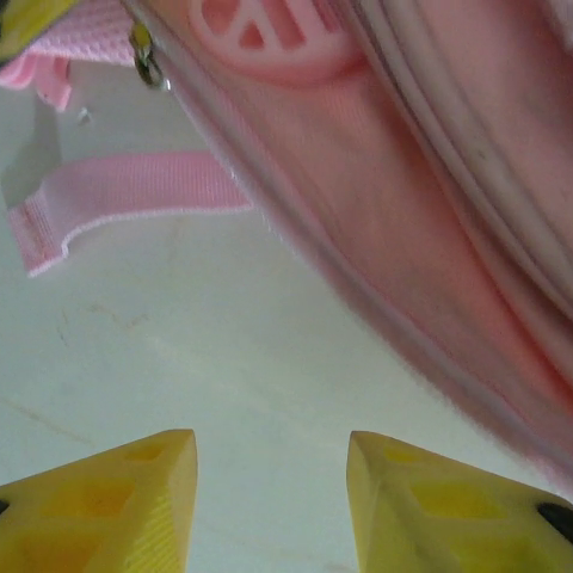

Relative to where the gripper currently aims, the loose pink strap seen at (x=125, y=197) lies 49 millimetres to the left and 29 millimetres up.
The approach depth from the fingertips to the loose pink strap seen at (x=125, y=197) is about 82 millimetres.
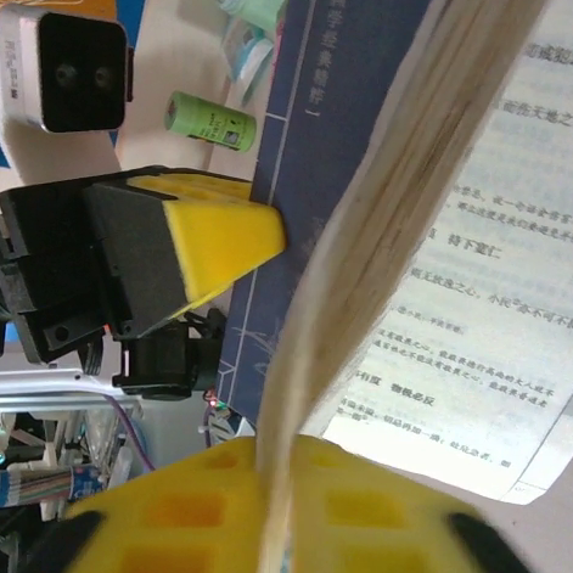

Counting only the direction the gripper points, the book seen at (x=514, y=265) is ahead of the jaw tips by 67 millimetres.
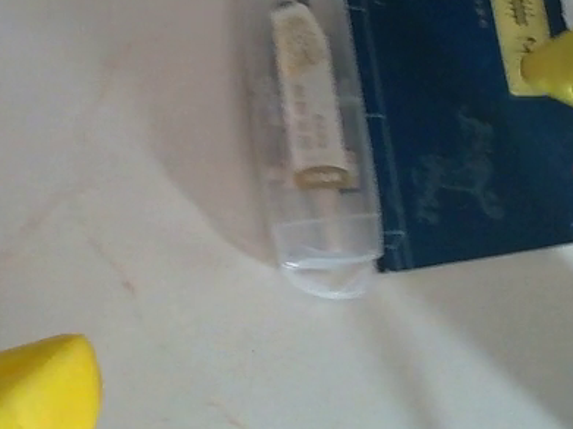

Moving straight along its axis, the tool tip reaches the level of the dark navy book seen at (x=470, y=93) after 183 millimetres.
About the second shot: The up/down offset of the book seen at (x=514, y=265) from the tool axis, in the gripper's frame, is 13 millimetres up.
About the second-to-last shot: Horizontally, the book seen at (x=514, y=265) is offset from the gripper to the right.
